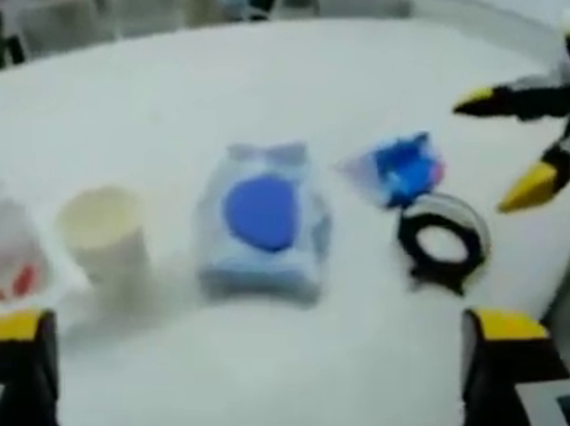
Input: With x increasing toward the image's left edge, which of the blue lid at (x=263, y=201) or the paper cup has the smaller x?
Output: the blue lid
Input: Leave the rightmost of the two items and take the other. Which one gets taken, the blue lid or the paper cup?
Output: the paper cup
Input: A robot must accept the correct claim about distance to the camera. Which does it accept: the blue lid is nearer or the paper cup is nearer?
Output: the paper cup is nearer
